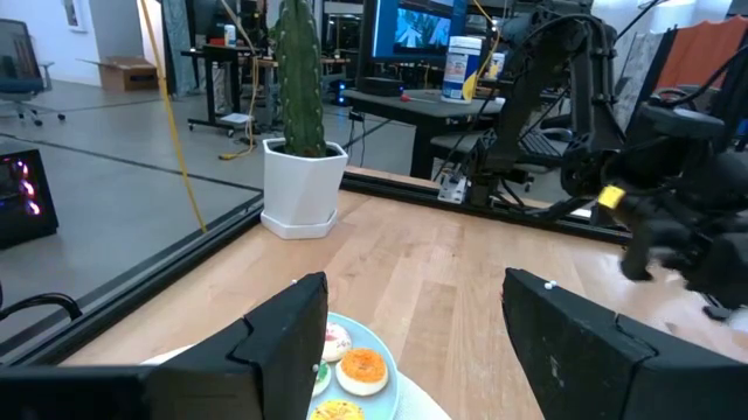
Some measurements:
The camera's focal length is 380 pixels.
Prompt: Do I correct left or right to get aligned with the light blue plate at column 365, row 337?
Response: Left

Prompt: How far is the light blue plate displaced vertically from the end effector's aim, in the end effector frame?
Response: Down: 20.6 centimeters

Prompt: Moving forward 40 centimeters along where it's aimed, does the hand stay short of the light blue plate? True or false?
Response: False

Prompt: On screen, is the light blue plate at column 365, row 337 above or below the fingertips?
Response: Below

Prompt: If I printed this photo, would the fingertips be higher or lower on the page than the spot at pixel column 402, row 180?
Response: Lower

